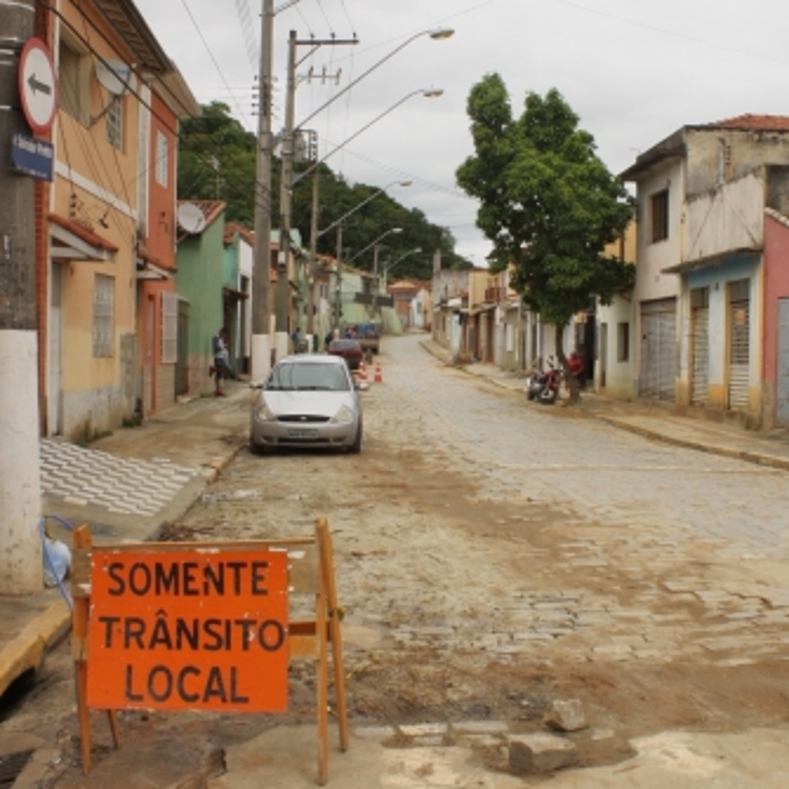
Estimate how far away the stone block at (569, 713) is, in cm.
490.0
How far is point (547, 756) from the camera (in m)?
4.45
